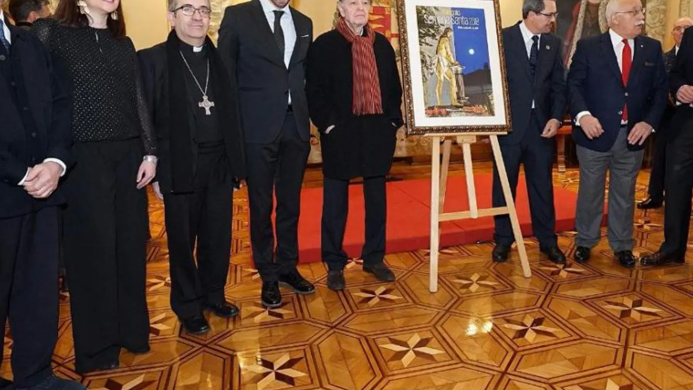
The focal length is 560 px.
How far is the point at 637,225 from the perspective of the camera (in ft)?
15.0

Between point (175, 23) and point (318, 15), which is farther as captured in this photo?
point (318, 15)

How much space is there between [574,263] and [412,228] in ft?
3.64

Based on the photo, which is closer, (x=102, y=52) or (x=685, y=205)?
(x=102, y=52)

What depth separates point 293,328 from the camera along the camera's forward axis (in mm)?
2722

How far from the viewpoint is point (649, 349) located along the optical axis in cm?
248

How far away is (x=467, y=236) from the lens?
13.5 feet

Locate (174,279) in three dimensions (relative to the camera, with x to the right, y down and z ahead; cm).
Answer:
(-80, 39, 261)

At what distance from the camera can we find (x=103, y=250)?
221cm

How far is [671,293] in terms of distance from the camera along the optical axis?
3.11m

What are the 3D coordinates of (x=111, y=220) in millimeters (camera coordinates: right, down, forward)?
(-931, 101, 2219)

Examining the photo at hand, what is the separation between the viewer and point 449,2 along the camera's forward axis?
318 cm

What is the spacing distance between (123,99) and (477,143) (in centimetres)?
660

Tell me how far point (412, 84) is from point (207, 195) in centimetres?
127

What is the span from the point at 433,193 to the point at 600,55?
4.46 ft

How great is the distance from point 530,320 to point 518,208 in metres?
1.99

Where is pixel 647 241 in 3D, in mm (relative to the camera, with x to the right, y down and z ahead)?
(2167, 334, 4112)

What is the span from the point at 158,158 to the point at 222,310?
86 centimetres

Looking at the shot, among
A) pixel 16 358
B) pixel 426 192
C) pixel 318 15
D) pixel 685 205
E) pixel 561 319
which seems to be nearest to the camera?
pixel 16 358

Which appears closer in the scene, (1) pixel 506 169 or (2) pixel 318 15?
(1) pixel 506 169

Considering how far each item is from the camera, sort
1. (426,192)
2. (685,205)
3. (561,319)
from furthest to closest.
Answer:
(426,192), (685,205), (561,319)

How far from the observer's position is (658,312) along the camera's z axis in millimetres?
2859

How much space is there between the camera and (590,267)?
11.6 ft
